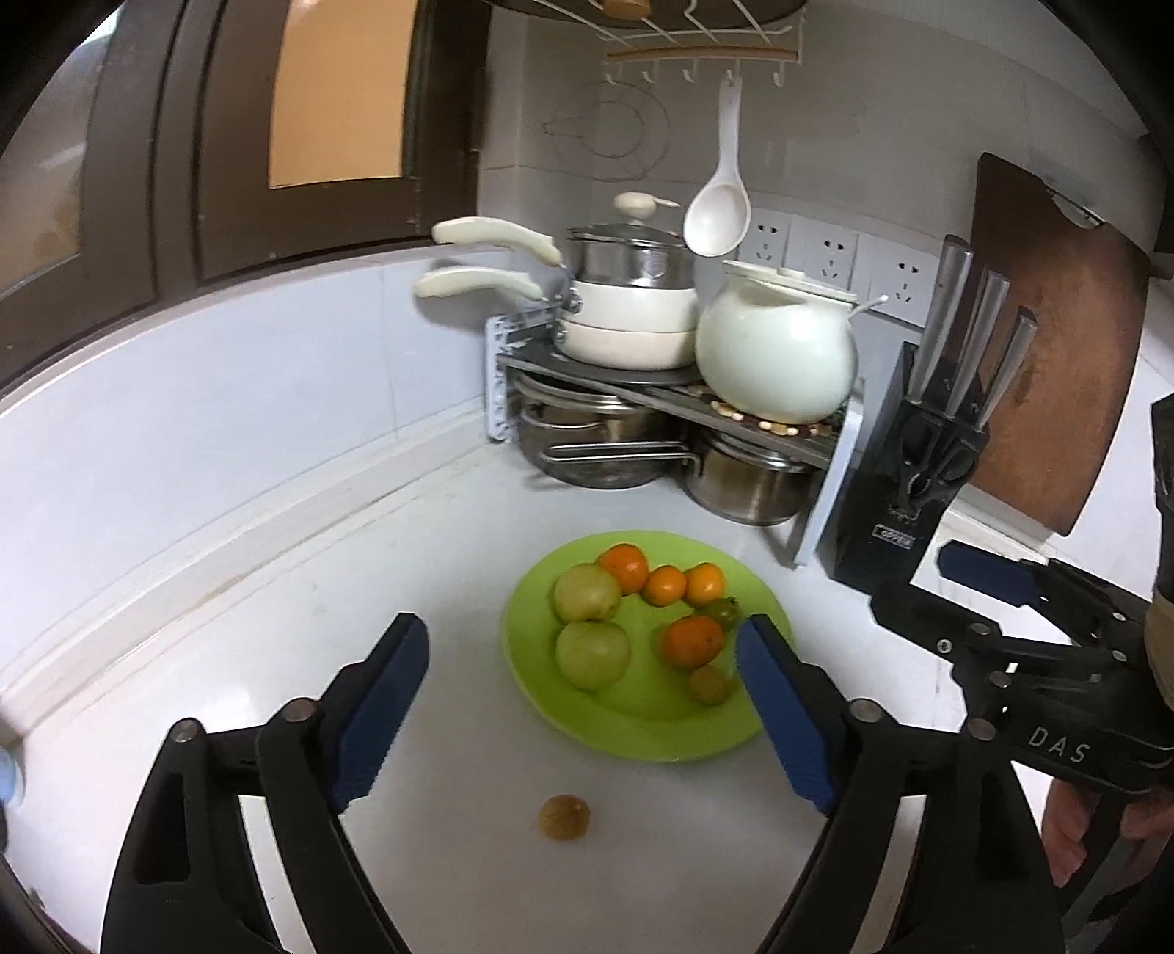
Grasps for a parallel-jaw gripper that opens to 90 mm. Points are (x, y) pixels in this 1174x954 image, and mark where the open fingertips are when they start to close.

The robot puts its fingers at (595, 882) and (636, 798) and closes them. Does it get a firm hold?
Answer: No

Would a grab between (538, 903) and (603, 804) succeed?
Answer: No

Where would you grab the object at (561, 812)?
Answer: [[521, 815], [607, 825]]

